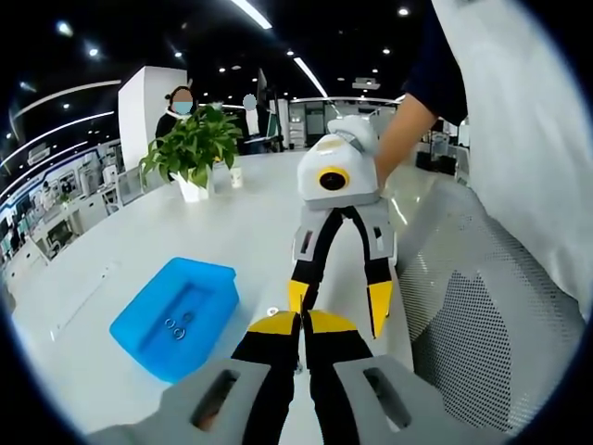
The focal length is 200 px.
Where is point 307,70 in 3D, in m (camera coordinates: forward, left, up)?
(3.648, -0.162, 3.651)

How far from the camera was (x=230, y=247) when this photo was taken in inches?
14.64

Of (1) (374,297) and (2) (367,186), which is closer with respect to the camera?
(1) (374,297)

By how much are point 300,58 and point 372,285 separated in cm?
449.1

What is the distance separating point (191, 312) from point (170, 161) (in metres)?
0.498

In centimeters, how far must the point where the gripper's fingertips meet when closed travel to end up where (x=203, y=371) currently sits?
8.0

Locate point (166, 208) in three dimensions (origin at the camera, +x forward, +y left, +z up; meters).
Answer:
(0.621, 0.513, 0.058)

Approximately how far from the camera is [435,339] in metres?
0.161

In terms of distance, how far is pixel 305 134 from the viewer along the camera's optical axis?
5.398 meters

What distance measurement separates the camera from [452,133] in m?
3.878

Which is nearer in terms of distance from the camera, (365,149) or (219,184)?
(365,149)

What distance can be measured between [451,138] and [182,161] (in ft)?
20.426

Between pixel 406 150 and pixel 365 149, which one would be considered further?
pixel 406 150

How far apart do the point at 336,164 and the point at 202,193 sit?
638mm

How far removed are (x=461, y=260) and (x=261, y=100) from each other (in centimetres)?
193.9

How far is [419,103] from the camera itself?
0.694ft

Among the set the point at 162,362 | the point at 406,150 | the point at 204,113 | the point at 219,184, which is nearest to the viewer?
the point at 162,362

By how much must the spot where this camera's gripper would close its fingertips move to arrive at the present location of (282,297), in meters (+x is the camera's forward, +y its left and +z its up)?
(0.141, 0.029, -0.044)

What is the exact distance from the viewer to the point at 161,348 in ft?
0.532

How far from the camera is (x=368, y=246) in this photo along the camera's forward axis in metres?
0.170

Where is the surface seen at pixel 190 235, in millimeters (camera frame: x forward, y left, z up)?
(422, 267, -31)

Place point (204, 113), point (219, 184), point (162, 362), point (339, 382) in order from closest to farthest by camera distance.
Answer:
point (339, 382)
point (162, 362)
point (204, 113)
point (219, 184)

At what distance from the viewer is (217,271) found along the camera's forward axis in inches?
9.31

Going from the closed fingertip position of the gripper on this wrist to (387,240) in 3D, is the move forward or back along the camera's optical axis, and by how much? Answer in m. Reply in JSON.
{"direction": "forward", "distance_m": 0.049}

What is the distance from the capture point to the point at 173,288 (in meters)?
0.243

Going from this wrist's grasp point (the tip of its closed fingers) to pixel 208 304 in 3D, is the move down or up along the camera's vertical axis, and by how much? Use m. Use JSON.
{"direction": "down", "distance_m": 0.030}

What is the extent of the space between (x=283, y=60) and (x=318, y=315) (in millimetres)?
4671
